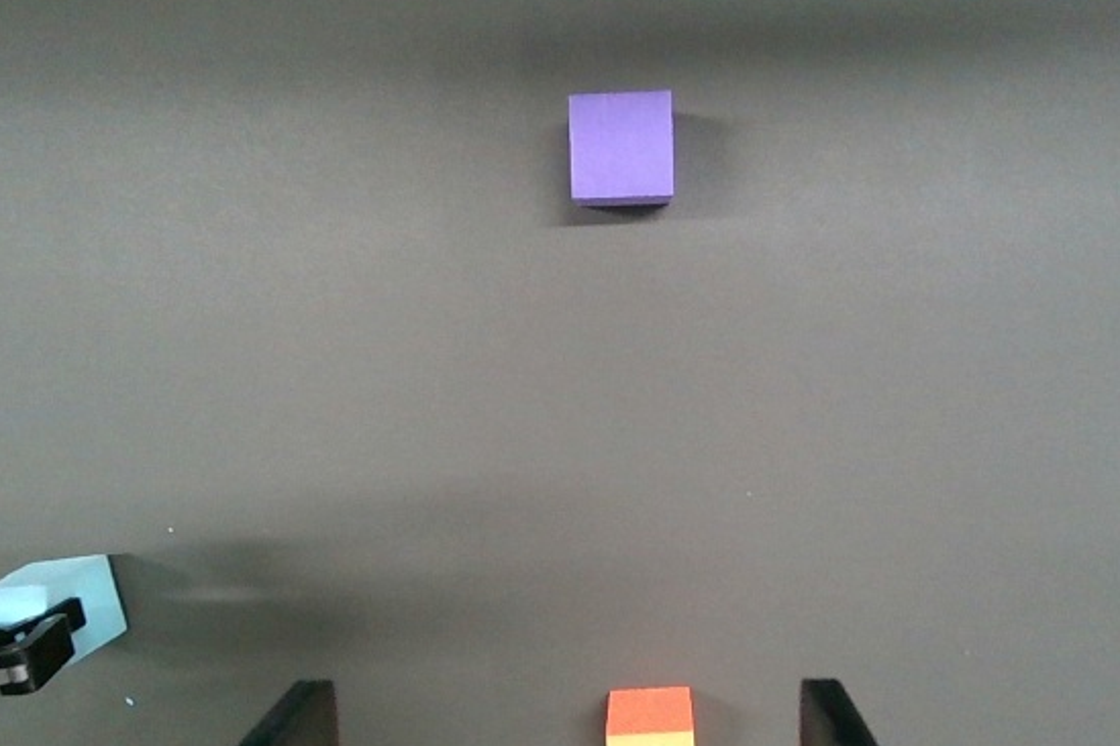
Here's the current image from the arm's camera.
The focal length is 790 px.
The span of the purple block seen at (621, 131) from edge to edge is 61 mm.
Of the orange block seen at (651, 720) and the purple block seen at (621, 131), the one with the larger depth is the orange block.
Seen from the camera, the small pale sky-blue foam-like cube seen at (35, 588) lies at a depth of 533 mm.
